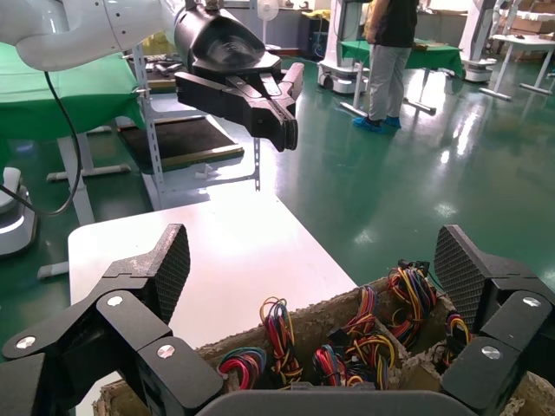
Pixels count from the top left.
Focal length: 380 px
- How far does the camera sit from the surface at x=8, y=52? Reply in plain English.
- Looks like 186cm.
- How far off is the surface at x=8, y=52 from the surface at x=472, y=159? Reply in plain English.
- Close to 321cm.
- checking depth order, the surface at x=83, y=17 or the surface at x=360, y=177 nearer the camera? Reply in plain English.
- The nearer one is the surface at x=83, y=17.
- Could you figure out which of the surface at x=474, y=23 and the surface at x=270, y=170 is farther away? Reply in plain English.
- the surface at x=474, y=23
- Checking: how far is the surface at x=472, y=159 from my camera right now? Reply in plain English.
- Close to 312cm.
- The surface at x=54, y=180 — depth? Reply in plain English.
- It's 256cm away.
